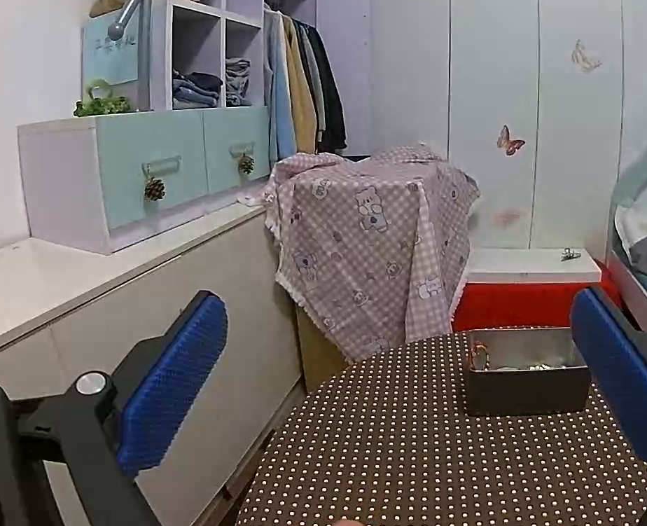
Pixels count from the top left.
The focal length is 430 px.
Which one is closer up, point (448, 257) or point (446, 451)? point (446, 451)
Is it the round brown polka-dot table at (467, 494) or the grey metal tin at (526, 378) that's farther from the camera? grey metal tin
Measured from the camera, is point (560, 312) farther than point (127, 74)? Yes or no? yes
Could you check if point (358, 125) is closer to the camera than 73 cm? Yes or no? no
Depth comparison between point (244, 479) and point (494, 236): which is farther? point (494, 236)
